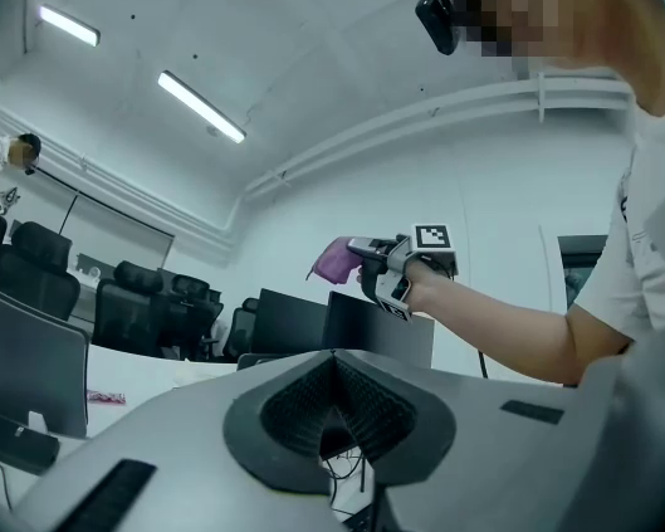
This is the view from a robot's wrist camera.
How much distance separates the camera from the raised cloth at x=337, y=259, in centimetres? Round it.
Around 39 centimetres.
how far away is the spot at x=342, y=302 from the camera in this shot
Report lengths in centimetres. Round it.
Somewhere near 39 centimetres.
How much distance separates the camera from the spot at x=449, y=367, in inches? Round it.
It's roughly 41 inches from the lens.
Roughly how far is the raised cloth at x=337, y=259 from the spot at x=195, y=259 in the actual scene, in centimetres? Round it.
It's about 349 centimetres.
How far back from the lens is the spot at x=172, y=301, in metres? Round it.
The camera is 1.16 metres from the spot at x=172, y=301.
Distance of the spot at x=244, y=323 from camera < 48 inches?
No.
